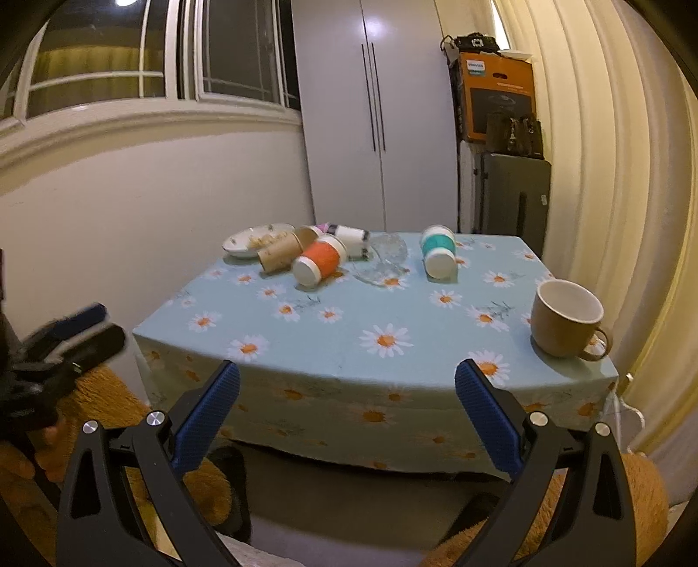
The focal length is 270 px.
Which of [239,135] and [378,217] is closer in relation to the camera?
[239,135]

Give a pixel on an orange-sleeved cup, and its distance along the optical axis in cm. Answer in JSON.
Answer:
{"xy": [319, 261], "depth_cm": 46.8}

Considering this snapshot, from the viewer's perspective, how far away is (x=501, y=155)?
0.976 metres

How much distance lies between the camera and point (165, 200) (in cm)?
71.1

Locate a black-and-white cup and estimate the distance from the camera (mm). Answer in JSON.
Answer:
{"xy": [351, 237], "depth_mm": 550}

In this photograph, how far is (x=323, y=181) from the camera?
1763mm

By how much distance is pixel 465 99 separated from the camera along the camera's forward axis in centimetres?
106.8

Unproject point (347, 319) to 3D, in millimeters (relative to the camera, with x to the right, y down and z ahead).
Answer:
(1, 42, 388)

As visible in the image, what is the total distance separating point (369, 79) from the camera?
1324mm

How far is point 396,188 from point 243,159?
1.001 m

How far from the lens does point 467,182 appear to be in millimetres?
1433

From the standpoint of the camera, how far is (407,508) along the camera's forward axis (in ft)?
1.434

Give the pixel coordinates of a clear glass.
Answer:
(384, 257)

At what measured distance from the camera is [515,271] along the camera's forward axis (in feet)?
1.482

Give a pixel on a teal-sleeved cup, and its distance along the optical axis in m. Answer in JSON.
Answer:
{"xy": [437, 251], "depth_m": 0.437}

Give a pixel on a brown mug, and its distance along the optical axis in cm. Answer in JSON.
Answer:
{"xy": [567, 318], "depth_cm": 21.4}

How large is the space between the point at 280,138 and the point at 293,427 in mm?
1547

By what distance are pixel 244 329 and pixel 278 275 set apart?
0.594 ft

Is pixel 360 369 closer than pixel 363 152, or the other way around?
pixel 360 369

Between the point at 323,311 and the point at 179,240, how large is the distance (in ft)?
2.309

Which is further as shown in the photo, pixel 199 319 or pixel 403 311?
pixel 199 319

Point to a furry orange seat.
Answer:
(545,524)

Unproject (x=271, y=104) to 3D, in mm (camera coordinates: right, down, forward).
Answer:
(-430, -1069, 1237)
